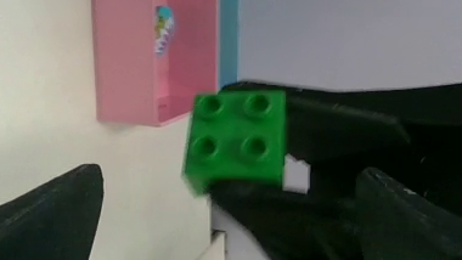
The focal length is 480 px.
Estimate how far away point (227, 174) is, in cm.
14.9
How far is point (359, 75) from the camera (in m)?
0.712
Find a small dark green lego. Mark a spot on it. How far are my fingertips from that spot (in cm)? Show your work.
Where the fingertips would meet: at (224, 175), depth ≈ 14.9 cm
Small dark green lego: at (237, 126), depth ≈ 15.4 cm
Forward = object depth - fingertip depth = 15.4 - 14.9 = 0.5 cm
Right of the fingertips ≈ 0.4 cm
Down from the fingertips ≈ -1.5 cm
Straight-line distance = √(forward² + right² + down²) = √(0.5² + 0.4² + (-1.5)²) = 1.6 cm
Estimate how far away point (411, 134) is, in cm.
18.4
